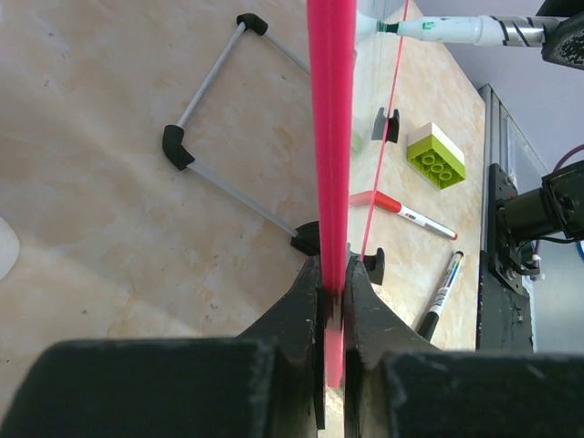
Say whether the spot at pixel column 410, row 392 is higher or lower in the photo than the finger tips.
lower

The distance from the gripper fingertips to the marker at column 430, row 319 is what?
about 0.215 meters

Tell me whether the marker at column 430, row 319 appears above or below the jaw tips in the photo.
below

